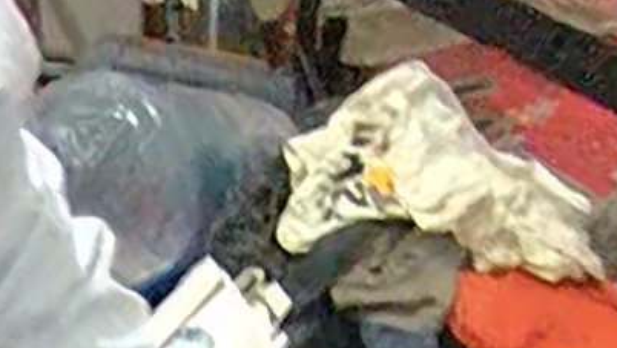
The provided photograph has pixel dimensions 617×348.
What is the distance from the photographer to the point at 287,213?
3.463ft

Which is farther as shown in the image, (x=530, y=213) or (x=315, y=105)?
(x=315, y=105)

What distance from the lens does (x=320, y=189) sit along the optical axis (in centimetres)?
104.1

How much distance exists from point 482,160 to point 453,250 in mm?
133

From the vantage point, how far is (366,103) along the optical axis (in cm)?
106.6

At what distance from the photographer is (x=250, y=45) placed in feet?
5.995

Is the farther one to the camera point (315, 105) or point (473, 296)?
point (315, 105)

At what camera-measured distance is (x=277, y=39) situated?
175.5cm

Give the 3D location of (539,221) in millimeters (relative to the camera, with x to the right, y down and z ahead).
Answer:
(231, 48, 1019)

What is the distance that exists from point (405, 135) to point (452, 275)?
0.724 feet

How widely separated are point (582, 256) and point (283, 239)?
0.989ft

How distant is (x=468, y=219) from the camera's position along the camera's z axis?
0.961 m

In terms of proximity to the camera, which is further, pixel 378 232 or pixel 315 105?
pixel 315 105

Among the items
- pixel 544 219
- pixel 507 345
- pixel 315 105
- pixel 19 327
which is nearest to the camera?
pixel 19 327

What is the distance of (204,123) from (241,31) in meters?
0.708

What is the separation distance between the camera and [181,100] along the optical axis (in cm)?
119.9

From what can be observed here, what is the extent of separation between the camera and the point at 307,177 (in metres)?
1.051

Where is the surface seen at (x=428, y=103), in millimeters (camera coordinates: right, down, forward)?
(128, -76, 1080)

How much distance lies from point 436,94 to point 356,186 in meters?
0.142

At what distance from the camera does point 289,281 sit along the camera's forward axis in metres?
1.023

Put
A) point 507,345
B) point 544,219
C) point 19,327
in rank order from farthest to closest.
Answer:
point 544,219 > point 507,345 > point 19,327

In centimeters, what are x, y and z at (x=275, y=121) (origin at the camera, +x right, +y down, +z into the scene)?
(-4.0, -6.2, 117.9)
